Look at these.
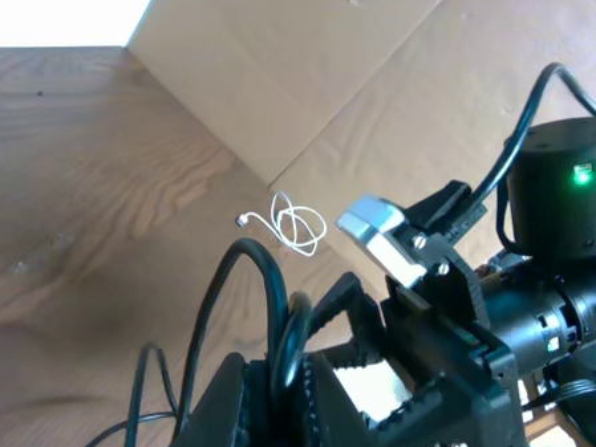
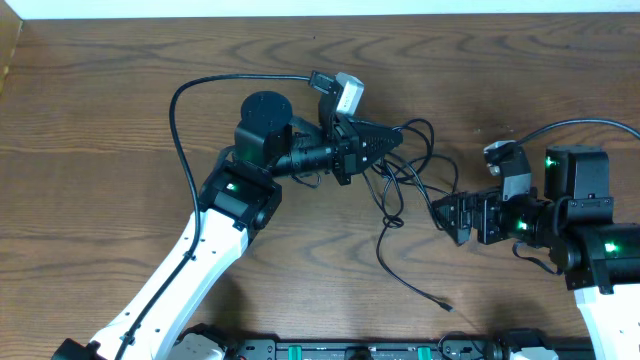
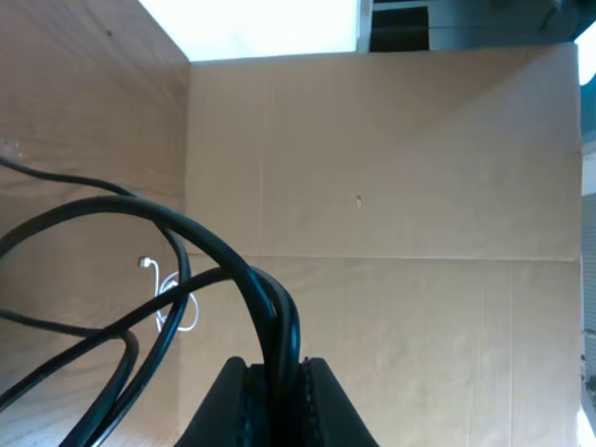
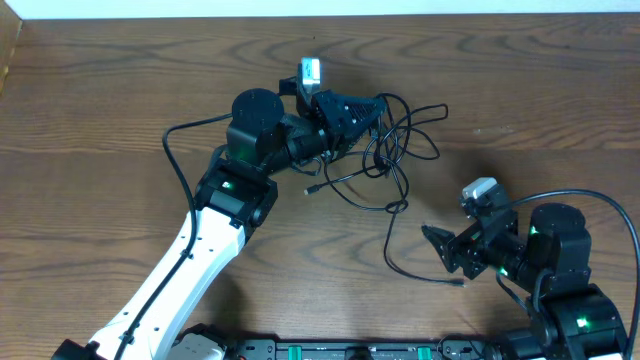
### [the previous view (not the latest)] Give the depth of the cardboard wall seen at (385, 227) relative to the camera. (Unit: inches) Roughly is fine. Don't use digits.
thirty-three inches

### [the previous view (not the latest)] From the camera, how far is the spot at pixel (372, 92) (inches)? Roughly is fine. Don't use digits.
thirty-four inches

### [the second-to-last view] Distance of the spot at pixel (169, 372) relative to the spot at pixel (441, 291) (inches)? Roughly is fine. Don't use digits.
twenty-two inches

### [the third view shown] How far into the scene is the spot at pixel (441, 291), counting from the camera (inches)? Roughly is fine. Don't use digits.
thirty-three inches

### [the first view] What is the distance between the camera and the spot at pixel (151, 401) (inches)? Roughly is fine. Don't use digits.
sixteen inches

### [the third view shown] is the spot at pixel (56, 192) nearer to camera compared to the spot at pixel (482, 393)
yes

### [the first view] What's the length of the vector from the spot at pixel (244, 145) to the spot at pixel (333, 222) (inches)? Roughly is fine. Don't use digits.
ten inches

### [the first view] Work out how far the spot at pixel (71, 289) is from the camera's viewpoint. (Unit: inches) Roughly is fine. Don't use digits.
seventeen inches

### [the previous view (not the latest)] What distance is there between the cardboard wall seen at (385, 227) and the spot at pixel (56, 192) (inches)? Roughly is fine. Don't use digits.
twenty-three inches

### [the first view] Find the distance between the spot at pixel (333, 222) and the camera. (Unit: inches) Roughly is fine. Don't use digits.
thirty-five inches

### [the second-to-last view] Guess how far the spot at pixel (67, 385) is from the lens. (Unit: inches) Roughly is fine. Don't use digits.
twenty-one inches

